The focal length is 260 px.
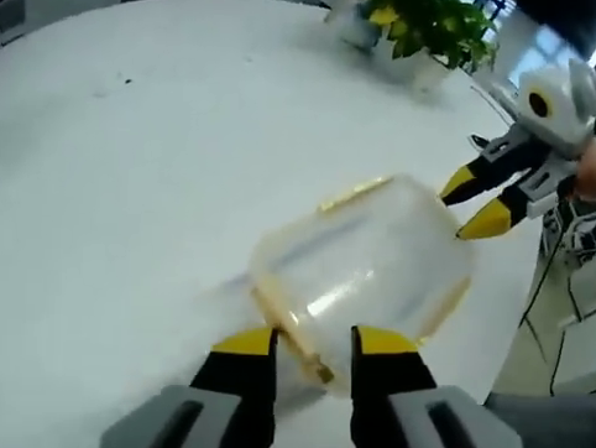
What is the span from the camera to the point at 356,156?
1.062ft

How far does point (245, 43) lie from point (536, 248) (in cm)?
74.8

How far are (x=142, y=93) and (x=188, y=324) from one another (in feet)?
0.96

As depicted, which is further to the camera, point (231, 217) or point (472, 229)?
point (231, 217)

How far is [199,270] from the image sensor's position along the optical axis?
19.3 centimetres

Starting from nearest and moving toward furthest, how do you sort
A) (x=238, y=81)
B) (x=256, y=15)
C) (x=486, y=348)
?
(x=486, y=348), (x=238, y=81), (x=256, y=15)

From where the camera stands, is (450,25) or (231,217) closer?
(231,217)

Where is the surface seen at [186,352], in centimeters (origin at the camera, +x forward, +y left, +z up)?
(15.8, 8.0, -9.1)

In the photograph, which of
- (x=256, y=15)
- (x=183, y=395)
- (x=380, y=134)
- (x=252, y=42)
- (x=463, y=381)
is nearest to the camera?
(x=183, y=395)

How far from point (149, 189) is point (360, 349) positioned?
216mm

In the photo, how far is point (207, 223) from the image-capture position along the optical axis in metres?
0.22

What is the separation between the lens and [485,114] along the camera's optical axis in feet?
2.50

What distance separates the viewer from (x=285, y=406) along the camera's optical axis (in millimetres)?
157

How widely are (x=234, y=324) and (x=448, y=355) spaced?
21.1 cm

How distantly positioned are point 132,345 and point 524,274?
0.55 meters

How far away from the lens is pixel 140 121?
0.25 m

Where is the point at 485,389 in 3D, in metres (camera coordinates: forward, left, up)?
(0.198, -0.210, -0.198)

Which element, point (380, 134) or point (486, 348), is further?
point (380, 134)

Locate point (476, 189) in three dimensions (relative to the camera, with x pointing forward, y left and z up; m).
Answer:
(0.204, -0.168, 0.030)

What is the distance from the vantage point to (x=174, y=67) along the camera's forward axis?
319mm

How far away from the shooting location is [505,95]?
2.30 meters

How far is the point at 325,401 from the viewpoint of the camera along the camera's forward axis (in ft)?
0.55

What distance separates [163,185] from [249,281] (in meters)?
0.12
